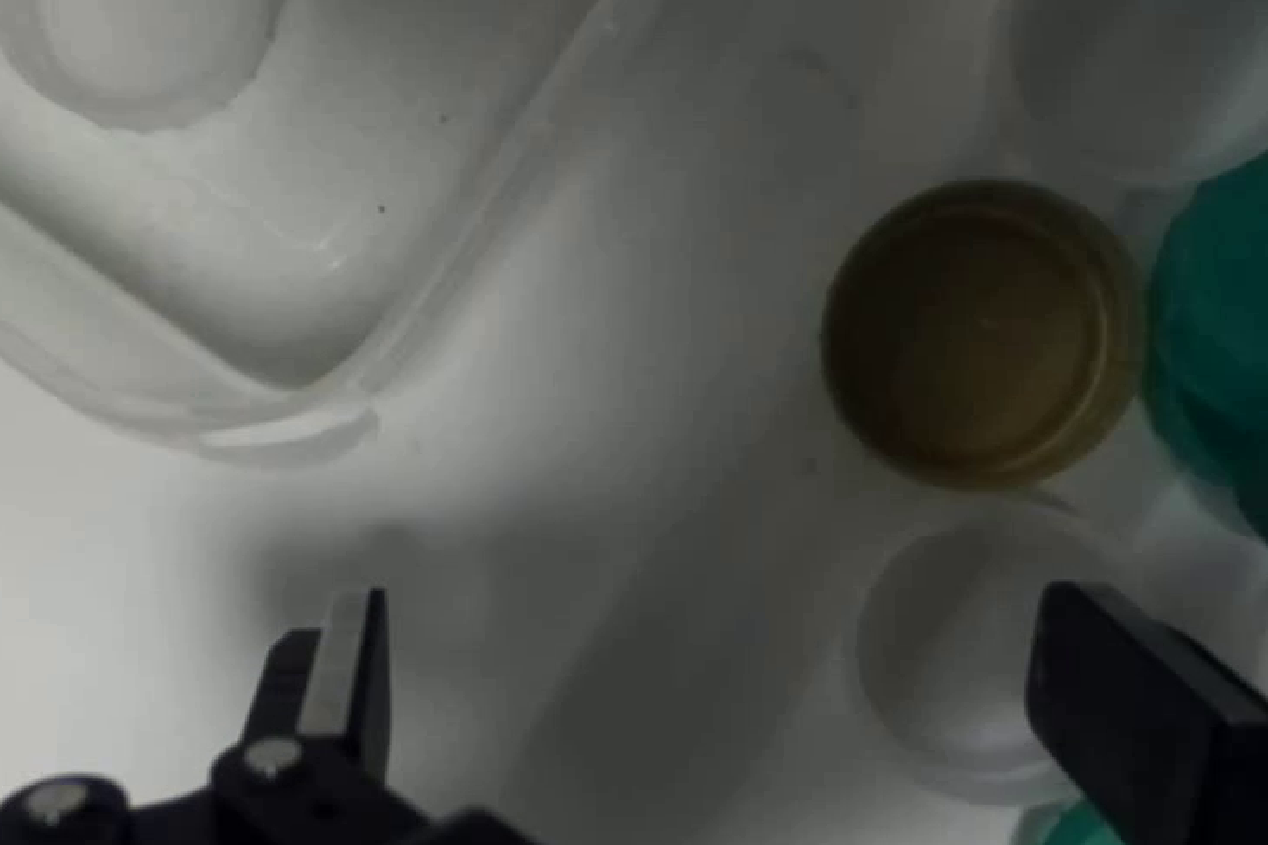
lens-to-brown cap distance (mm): 157
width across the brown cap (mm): 40
